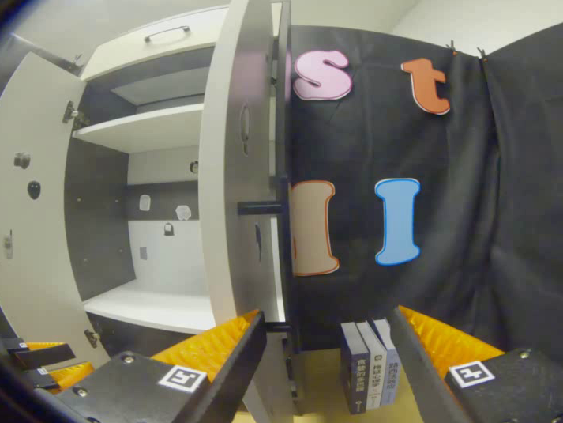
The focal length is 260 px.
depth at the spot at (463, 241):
27.1 in
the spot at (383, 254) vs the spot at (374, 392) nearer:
the spot at (374, 392)
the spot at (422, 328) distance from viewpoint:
4.1 in
